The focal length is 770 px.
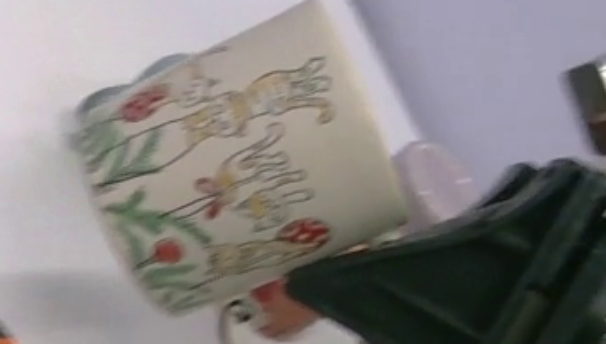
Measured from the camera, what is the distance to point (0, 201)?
1.538ft

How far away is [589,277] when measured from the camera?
0.31m

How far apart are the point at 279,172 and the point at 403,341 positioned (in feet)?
0.28

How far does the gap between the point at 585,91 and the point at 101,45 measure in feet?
1.34

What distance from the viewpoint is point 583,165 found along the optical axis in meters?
0.31

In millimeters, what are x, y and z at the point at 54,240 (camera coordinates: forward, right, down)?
(483, -162, 43)

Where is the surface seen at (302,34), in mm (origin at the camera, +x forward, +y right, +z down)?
(307, -2, -51)

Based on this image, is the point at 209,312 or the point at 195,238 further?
the point at 209,312

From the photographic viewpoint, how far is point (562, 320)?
12.08 inches

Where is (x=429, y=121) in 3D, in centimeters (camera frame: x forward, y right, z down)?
(101.5, 15.1, -5.9)

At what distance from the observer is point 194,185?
0.30m

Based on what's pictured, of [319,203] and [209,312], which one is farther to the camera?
[209,312]

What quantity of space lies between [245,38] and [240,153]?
0.05m

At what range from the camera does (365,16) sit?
1080 mm

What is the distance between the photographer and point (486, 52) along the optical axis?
978 mm

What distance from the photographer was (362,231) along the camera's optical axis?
1.028ft

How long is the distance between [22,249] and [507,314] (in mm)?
296

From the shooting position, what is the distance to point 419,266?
0.32 meters

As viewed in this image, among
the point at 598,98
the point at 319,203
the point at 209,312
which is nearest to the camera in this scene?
the point at 319,203

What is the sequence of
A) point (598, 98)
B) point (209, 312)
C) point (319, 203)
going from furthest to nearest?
point (209, 312), point (598, 98), point (319, 203)

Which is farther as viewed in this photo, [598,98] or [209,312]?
[209,312]

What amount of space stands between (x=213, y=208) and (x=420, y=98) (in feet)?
2.47
